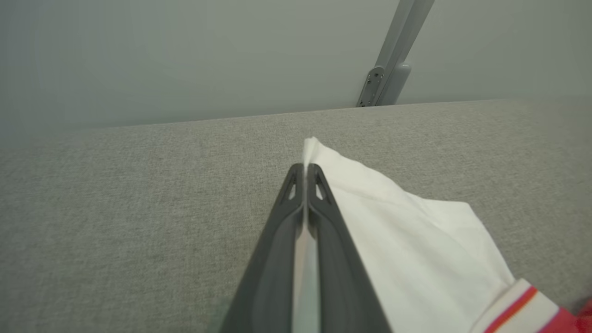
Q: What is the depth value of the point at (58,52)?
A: approximately 13.2 in
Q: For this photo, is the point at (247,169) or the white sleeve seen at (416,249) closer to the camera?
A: the white sleeve seen at (416,249)
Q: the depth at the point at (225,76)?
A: approximately 16.7 in
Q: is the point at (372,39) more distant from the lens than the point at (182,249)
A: yes
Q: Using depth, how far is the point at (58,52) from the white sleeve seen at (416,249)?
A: approximately 21.4 in
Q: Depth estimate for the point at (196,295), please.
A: approximately 4.2 in
